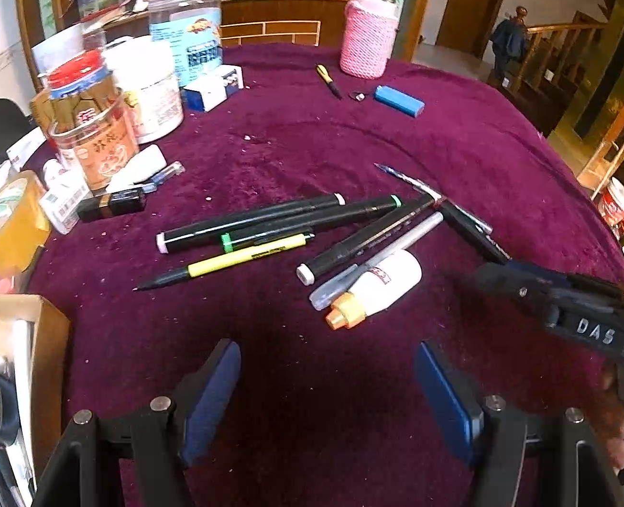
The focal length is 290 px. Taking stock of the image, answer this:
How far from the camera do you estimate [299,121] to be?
0.325m

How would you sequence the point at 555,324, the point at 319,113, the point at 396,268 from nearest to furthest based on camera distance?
1. the point at 555,324
2. the point at 396,268
3. the point at 319,113

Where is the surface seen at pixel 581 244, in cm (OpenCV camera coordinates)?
(34.0, -1.5, 25.6)

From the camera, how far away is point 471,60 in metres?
3.317

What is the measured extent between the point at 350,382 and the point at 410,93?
44.5cm

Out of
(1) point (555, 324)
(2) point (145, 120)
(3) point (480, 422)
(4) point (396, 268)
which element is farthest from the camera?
(2) point (145, 120)

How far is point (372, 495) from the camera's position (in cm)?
12.4

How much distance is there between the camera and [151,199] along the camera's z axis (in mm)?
241

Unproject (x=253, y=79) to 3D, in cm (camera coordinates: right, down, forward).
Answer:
(-9.4, -27.1, 39.6)

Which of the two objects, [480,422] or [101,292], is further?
[101,292]

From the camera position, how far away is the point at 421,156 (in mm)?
306

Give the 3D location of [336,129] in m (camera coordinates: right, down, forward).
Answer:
(0.028, -0.145, 0.321)

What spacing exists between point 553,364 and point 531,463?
0.088 m

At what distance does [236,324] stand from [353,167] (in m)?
0.187

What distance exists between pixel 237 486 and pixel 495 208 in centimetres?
33.4

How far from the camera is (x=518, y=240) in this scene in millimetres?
247

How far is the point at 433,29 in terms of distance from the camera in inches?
128.60

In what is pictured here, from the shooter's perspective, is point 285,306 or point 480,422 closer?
point 480,422

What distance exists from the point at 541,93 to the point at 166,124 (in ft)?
11.101

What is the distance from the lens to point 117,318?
17.5cm

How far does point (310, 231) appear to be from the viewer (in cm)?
21.0

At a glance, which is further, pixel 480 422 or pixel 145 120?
pixel 145 120

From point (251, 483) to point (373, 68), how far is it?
0.542m
